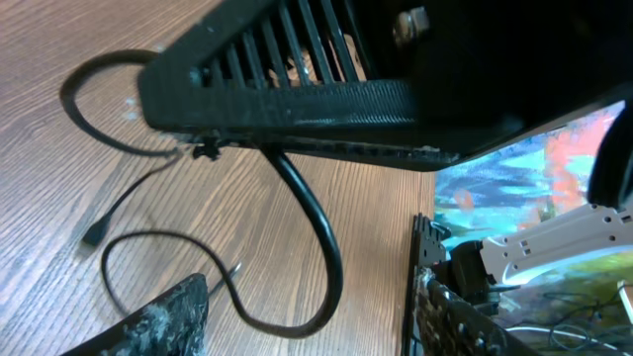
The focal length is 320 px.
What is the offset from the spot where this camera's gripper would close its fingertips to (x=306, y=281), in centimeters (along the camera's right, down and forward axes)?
(-1.5, 11.4, 36.9)

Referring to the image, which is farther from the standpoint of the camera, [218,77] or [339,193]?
[339,193]

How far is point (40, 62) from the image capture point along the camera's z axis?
0.398 m

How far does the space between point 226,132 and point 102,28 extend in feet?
1.771

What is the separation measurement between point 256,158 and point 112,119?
0.203 metres

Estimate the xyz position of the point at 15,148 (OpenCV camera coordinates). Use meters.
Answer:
(-0.325, -0.032, 0.343)

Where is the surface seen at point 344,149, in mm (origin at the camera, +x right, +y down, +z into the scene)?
(7, -7, 80)

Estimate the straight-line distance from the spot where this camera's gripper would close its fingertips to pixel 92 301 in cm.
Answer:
33.0

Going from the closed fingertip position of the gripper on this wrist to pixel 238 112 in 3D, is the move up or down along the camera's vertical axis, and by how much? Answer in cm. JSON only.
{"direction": "up", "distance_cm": 4.8}

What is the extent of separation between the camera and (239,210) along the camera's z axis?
45.8 centimetres

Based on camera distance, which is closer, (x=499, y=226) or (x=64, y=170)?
(x=64, y=170)

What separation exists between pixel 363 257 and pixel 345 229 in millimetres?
55

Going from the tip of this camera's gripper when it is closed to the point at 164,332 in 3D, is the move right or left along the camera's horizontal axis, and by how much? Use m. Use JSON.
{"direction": "left", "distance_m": 0.032}

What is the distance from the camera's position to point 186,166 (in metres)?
0.443

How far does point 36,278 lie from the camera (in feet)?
0.999

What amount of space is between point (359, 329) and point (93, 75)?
1.693ft

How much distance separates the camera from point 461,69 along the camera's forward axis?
5.9cm

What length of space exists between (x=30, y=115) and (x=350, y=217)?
0.462m

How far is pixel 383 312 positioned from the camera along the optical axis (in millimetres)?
513

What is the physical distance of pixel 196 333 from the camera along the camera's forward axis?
0.087 m

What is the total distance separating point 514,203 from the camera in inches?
42.76

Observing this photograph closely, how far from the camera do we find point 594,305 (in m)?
1.241

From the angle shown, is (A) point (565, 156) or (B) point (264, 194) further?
(A) point (565, 156)

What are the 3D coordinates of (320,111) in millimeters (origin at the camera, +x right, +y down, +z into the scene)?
(1, -14, 66)

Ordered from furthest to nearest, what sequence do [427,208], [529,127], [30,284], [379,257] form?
[427,208] → [379,257] → [30,284] → [529,127]

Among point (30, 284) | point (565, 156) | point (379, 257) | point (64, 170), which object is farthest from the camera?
point (565, 156)

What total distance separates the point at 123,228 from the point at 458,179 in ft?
3.424
